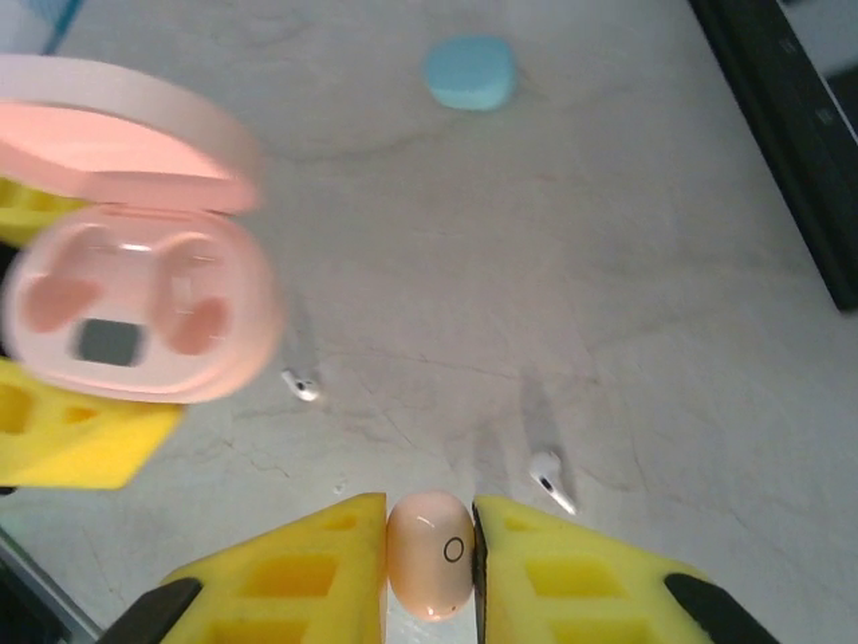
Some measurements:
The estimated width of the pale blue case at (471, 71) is 5.8 centimetres.
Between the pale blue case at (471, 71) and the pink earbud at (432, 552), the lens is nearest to the pink earbud.
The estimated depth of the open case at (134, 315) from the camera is 10.3 centimetres.
